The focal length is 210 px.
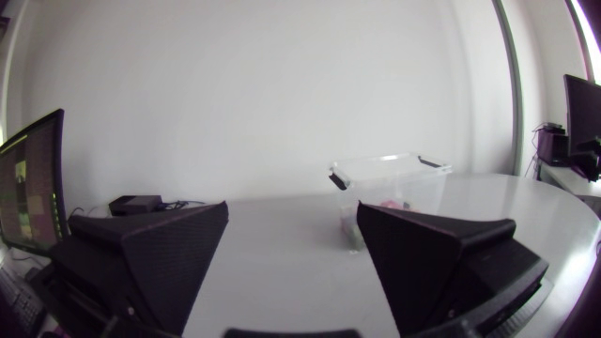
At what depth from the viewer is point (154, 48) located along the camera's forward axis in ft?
2.253

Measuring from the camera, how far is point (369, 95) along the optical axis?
0.761 meters

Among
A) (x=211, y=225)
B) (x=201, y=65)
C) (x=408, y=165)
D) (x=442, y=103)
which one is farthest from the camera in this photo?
(x=442, y=103)

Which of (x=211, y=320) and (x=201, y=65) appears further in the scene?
(x=201, y=65)

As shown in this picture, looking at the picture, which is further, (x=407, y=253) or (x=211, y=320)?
(x=211, y=320)

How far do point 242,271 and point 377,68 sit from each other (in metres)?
0.812

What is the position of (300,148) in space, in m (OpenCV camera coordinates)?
(0.034, -0.016, 0.787)

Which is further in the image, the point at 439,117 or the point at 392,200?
the point at 439,117

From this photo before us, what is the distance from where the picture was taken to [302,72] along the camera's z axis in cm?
73.8

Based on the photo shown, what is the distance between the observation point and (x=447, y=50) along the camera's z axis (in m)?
0.732

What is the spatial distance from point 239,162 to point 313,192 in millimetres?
305

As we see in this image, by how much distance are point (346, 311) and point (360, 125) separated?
65.0 centimetres

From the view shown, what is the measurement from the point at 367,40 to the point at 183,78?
2.423 feet

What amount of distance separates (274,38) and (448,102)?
81.8 cm

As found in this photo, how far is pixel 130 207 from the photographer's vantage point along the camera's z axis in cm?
63.3

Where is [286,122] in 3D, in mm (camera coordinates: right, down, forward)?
(-17, -111, 767)

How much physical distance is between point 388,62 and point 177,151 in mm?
921

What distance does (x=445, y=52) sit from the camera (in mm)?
733

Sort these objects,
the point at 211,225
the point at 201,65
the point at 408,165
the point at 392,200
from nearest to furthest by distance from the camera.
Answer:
1. the point at 211,225
2. the point at 392,200
3. the point at 408,165
4. the point at 201,65

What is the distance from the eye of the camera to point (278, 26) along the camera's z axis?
0.702 meters

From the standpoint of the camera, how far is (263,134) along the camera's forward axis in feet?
2.532

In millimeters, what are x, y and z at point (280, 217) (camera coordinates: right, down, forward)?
(-36, 202, 647)

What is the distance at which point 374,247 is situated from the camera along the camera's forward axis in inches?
3.27
